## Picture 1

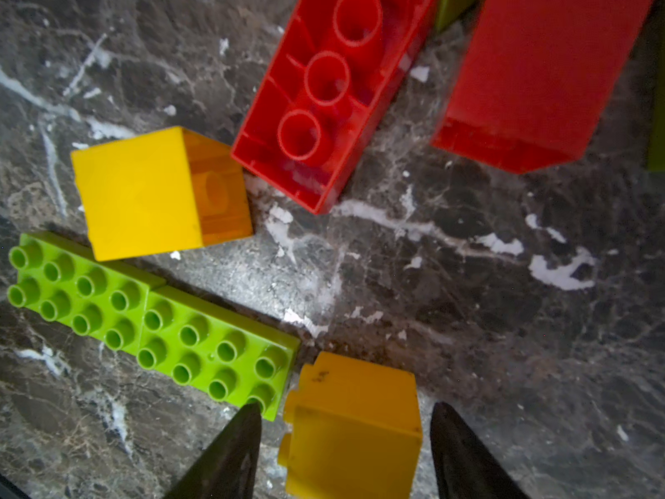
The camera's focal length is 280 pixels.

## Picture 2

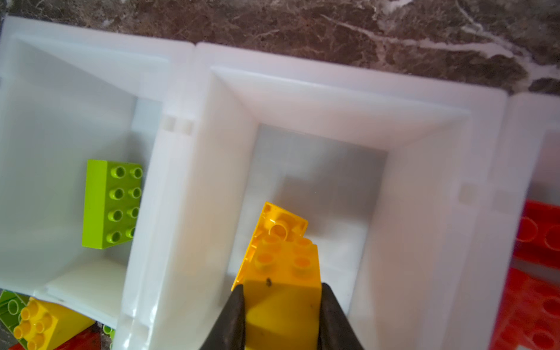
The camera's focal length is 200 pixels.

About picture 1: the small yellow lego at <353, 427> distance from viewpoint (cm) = 8
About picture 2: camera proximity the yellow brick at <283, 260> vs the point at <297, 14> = yellow brick at <283, 260>
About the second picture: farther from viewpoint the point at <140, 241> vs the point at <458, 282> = point at <140, 241>
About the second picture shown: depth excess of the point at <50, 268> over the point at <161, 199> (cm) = 6
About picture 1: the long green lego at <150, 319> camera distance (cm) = 11
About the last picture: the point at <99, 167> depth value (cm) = 15
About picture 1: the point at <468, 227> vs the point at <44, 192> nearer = point at <468, 227>
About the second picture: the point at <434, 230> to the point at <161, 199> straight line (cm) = 11
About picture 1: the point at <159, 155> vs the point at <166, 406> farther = point at <166, 406>
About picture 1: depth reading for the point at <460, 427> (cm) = 7
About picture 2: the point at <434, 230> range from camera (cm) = 7
